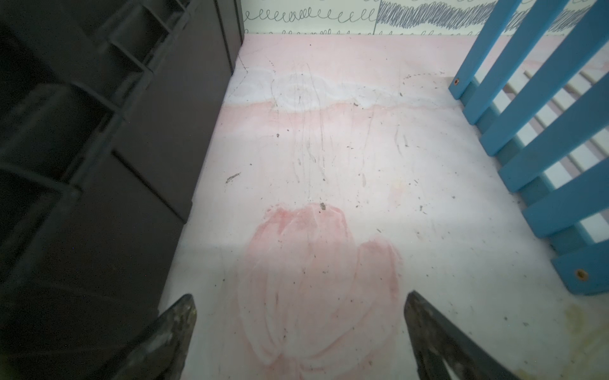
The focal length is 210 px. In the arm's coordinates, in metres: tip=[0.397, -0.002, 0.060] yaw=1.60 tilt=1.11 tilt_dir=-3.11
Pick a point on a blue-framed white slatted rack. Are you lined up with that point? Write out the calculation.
Blue-framed white slatted rack: at (553, 173)
Going straight down, the gripper lands at: (302, 319)
Gap right in the picture ≈ 0.185 m
Gap up in the picture ≈ 0.083 m
Picture right, in the arm's axes = (cos(yaw), sin(yaw)) = (cos(1.60), sin(1.60)) = (-0.029, 1.000)
Picture up, in the arm's axes = (-sin(yaw), cos(yaw)) = (-1.000, -0.029)
Move = gap right · picture right + gap up · picture up = 0.185 · (-0.029, 1.000) + 0.083 · (-1.000, -0.029) = (-0.088, 0.183) m
New position = tip + move = (0.397, -0.002) + (-0.088, 0.183) = (0.309, 0.181) m
Distance to move = √((-0.088)² + 0.183²) = 0.203 m
Lined up (within 0.02 m)? 0.203 ≥ 0.02, so no
